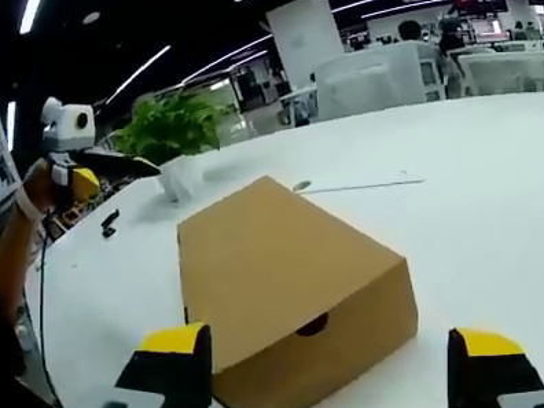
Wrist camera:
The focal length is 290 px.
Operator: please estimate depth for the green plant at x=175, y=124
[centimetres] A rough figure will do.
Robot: 78
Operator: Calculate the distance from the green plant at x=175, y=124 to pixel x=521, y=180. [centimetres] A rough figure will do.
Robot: 82
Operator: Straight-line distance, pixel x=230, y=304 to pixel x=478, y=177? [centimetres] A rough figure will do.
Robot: 40
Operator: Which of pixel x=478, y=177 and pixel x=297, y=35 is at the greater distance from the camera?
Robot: pixel x=297, y=35
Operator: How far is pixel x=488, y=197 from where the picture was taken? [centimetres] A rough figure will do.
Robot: 31
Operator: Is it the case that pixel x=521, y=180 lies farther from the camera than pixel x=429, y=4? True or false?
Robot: False.
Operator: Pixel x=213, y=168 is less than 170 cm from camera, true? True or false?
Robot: True.
